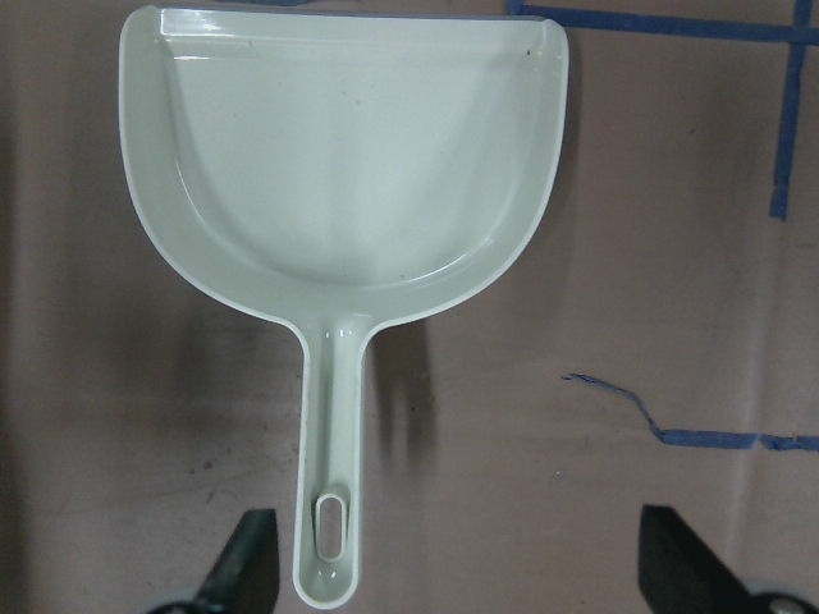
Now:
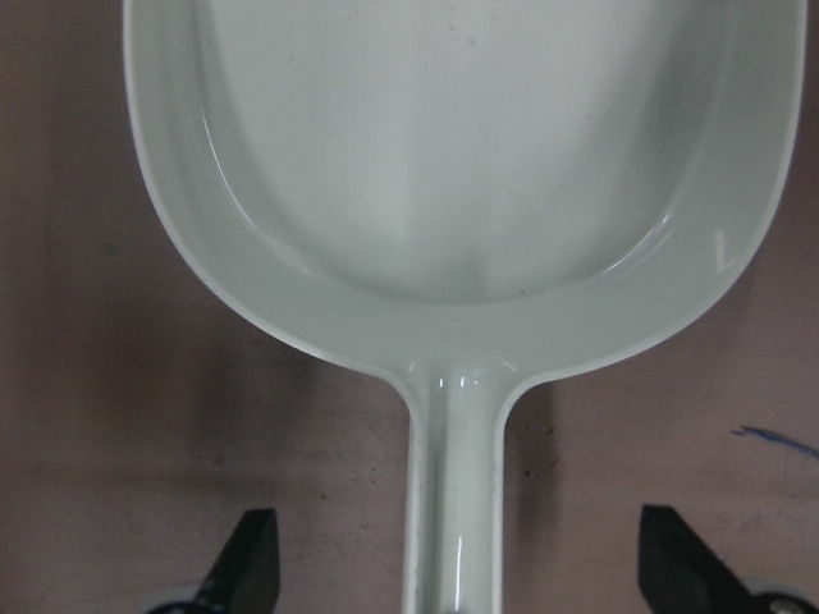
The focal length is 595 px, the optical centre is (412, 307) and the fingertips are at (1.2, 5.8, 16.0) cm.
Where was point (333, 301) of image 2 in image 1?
[265, 283]
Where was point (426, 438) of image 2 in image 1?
[318, 367]
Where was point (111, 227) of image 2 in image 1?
[111, 234]
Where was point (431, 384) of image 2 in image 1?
[322, 333]
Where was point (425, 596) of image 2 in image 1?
[317, 475]
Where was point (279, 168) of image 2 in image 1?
[229, 191]
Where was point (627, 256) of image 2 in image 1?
[474, 249]
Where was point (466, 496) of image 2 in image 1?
[342, 405]
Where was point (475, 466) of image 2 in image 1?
[348, 385]
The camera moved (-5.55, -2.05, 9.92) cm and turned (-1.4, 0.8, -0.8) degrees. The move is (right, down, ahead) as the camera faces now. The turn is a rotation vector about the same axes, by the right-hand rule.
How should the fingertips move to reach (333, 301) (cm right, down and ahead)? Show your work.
Match in image 1: (265, 283)
Lens distortion: small
With the camera's turn undone = (265, 283) rotated by (1.4, -0.8, 0.8) degrees = (256, 266)
Shift in x = 256 - 333 = -77 px
Pixels from centre = 256 - 412 = -156 px
Depth = (focal length × move right - pixels from centre × move ahead) / shift = (595 × (-5.55) - (-156) × 9.92) / (-77) = (-3302.25 - (-1547.52)) / (-77) = -1754.73 / (-77) = 22.8 cm
Right of the camera = (x - centre x) × depth / focal length = (333 - 412) × 22.8 / 595 = -3.0 cm
Down from the camera = (y - centre y) × depth / focal length = (301 - 307) × 22.8 / 595 = -0.2 cm
From the fingertips = (right, down, depth) - fingertips = (-3.0, -0.2, 22.8) - (1.2, 5.8, 16.0) = (-4.2, -6.0, 6.8) cm
Between the fingers? no
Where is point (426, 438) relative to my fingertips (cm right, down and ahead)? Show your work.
Match in image 1: (318, 367)
Lens distortion: small
With the camera's turn undone = (318, 367) rotated by (1.4, -0.8, 0.8) degrees = (309, 351)
Shift in x = 309 - 426 = -117 px
Pixels from centre = 309 - 412 = -103 px
Depth = (focal length × move right - pixels from centre × move ahead) / shift = (595 × (-5.55) - (-103) × 9.92) / (-117) = (-3302.25 - (-1021.76)) / (-117) = -2280.49 / (-117) = 19.5 cm
Right of the camera = (x - centre x) × depth / focal length = (426 - 412) × 19.5 / 595 = 0.5 cm
Down from the camera = (y - centre y) × depth / focal length = (438 - 307) × 19.5 / 595 = 4.3 cm
From the fingertips = (right, down, depth) - fingertips = (0.5, 4.3, 19.5) - (1.2, 5.8, 16.0) = (-0.7, -1.5, 3.5) cm
Between the fingers? no
